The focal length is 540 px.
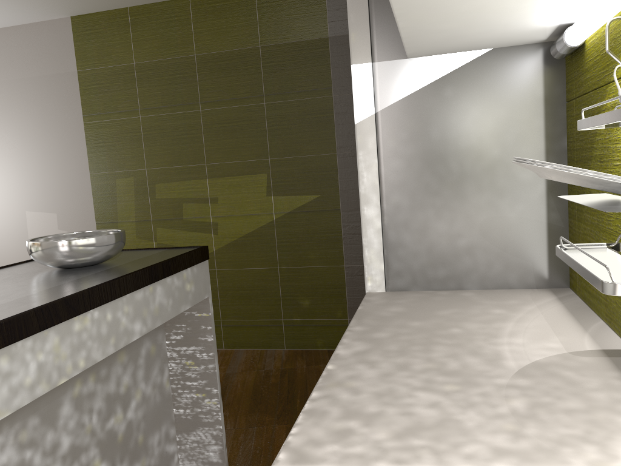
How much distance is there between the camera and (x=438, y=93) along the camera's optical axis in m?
1.23

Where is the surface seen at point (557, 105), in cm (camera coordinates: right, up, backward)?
(54, 28, -118)

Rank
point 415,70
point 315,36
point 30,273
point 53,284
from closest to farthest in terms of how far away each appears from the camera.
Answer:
1. point 415,70
2. point 53,284
3. point 30,273
4. point 315,36

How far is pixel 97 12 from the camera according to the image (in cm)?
425

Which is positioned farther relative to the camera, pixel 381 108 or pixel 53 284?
pixel 53 284

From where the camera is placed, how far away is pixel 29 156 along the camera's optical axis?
4.56 m

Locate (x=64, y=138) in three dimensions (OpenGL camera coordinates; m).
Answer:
(-2.04, 0.79, -4.46)

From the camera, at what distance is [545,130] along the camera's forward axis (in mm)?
1188

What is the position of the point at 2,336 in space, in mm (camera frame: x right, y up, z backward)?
(-631, -212, -1100)

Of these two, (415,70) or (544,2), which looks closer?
(544,2)

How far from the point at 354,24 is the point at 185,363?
1472 millimetres

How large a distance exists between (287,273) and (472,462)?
3.63 metres

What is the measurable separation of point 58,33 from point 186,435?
3.60 meters

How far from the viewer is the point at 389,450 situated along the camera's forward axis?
59cm

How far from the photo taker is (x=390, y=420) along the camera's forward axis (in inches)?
25.8

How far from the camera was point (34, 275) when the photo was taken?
5.56ft

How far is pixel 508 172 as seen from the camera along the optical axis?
1.22 m

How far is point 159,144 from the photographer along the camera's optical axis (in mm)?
4269

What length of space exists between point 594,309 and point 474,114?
49 cm

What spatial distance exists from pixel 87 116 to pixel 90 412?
3294mm

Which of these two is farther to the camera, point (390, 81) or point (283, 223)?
point (283, 223)

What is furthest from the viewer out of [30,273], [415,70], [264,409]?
[264,409]

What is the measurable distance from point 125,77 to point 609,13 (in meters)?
4.07
